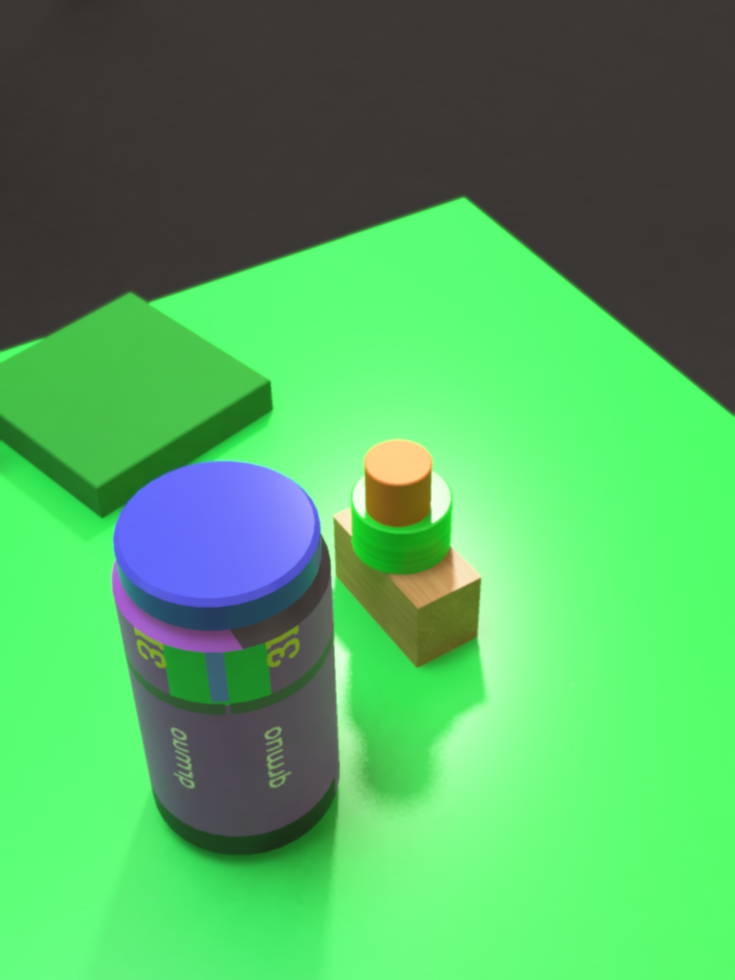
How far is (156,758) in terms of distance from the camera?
503mm

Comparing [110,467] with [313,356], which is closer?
[110,467]

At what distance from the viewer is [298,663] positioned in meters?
0.464

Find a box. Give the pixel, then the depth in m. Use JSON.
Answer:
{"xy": [123, 401], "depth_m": 0.697}

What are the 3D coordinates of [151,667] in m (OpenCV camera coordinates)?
(-0.071, 0.059, 0.460)

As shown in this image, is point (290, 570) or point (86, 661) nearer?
point (290, 570)

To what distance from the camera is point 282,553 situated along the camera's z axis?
0.448 meters

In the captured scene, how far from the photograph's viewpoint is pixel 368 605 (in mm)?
615

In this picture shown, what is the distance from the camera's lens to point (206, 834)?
51.7 centimetres

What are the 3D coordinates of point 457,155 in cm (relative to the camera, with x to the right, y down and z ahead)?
(16.0, -59.1, 246.7)

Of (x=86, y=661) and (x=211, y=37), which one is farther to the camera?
(x=211, y=37)

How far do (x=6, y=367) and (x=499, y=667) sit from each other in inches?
12.00

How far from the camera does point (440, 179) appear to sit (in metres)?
2.408

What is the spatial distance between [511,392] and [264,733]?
0.308m

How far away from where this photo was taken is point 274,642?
449 mm

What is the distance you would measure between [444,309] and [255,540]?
0.363m

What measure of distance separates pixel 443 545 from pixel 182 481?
14.8cm

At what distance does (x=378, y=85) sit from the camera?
2.662 meters

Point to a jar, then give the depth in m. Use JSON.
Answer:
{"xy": [231, 653], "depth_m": 0.445}
